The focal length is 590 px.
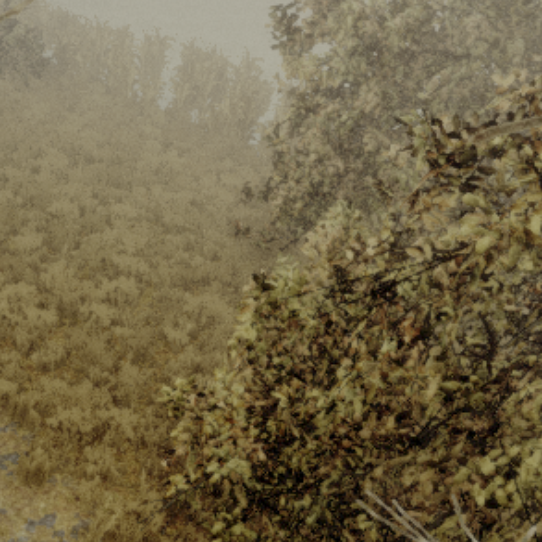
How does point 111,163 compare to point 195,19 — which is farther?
point 195,19

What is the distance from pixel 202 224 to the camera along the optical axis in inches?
498

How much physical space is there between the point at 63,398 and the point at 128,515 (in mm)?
1891

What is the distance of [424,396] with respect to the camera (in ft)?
13.0

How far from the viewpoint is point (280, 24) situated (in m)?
8.73

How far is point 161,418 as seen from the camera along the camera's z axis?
7353 millimetres

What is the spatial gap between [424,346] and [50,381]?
5133 millimetres

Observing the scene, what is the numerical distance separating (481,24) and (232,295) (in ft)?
18.8

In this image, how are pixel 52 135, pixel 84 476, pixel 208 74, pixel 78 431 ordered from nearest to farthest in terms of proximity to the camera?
pixel 84 476, pixel 78 431, pixel 52 135, pixel 208 74

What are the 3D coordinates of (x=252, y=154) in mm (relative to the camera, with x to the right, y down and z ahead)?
(-534, -2996, 15366)

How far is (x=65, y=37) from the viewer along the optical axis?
19921 mm

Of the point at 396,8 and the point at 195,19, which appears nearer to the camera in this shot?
the point at 396,8

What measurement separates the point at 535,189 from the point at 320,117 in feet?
21.5

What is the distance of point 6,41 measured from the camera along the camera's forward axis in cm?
1782

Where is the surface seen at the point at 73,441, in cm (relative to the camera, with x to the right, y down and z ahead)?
(-247, 211, 712)

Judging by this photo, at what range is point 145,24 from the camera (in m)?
32.2

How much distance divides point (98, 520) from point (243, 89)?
1436 centimetres

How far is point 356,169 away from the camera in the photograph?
907 centimetres

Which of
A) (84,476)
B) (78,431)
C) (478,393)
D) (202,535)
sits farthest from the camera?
(78,431)

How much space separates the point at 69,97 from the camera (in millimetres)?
17357

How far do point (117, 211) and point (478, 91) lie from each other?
22.8 ft

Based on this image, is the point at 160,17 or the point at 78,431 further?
the point at 160,17
